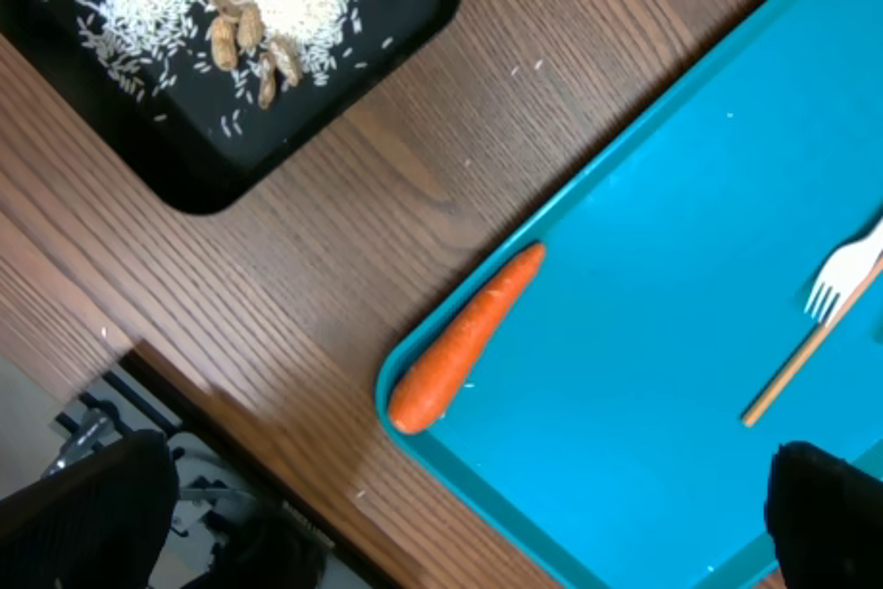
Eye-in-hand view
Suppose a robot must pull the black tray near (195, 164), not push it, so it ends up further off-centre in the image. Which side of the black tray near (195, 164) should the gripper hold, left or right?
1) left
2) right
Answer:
1
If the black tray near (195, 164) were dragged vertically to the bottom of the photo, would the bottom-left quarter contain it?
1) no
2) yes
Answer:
2
